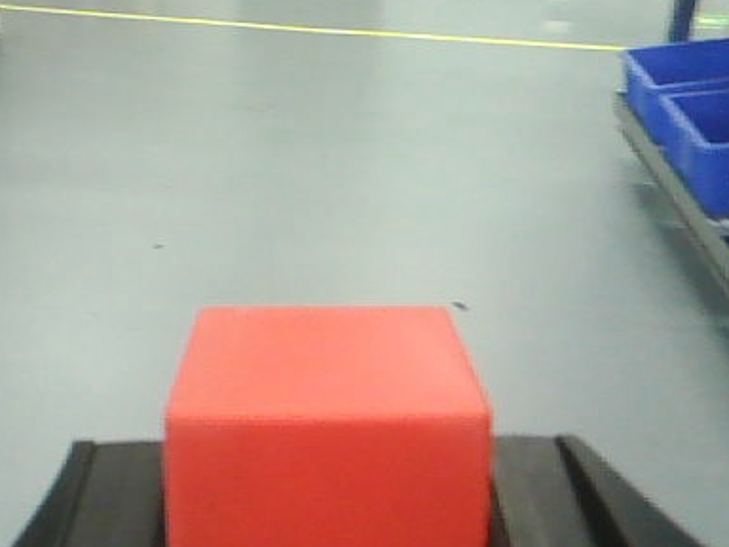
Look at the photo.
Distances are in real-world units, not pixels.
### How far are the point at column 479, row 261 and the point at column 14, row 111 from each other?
Around 163.5 cm.

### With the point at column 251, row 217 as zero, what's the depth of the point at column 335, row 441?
Estimated -226.1 cm.

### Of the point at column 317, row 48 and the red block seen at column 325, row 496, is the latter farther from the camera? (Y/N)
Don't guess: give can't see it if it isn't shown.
N

